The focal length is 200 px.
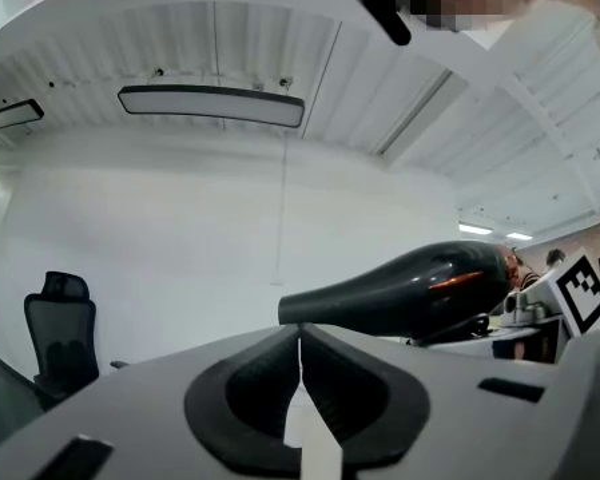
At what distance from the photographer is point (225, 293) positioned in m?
1.303

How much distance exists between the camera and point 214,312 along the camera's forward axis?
1254 millimetres

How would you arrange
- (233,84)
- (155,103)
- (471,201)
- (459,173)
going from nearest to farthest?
1. (155,103)
2. (233,84)
3. (459,173)
4. (471,201)

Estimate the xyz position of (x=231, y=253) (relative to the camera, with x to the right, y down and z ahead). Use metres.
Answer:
(-0.482, 0.096, 1.383)

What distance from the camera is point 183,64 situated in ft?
3.302

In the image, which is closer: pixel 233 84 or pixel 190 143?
pixel 233 84

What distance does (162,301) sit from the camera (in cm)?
119.6

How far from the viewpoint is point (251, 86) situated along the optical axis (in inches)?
48.45

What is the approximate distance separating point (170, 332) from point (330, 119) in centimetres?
203.3

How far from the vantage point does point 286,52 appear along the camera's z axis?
991mm

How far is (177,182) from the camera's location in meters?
1.429

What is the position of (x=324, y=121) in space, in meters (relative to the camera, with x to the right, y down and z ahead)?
(0.206, -1.018, 1.557)

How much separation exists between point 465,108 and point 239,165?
1.906 meters

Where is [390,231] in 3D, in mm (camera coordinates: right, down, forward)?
(810, -68, 1704)

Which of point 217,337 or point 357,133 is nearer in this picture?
point 217,337

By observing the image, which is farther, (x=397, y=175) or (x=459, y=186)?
(x=459, y=186)

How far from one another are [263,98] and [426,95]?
1246mm

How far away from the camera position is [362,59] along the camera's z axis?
39.59 inches

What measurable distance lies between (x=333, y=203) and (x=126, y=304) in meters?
1.760

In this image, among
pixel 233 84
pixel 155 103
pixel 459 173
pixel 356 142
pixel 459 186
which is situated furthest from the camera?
pixel 459 186

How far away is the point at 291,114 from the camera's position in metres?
1.077

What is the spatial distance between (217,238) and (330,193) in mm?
986

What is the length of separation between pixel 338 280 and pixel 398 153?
1.311 m
